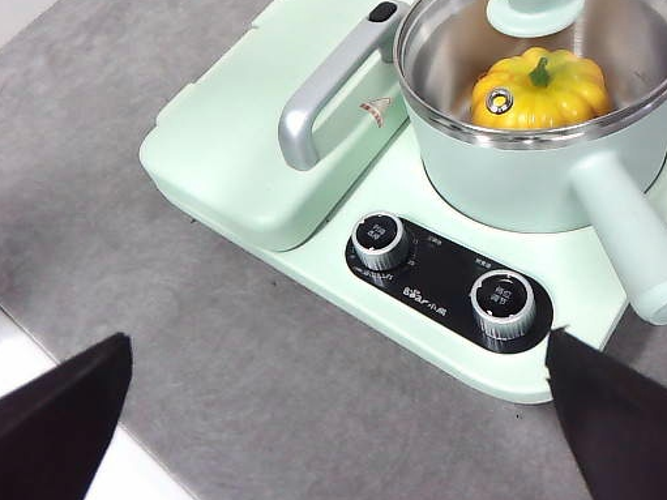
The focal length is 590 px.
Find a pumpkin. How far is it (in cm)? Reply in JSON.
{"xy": [542, 90], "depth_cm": 34.8}
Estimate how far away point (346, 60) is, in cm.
38.9
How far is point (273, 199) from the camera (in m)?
0.387
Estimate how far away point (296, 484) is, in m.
0.364
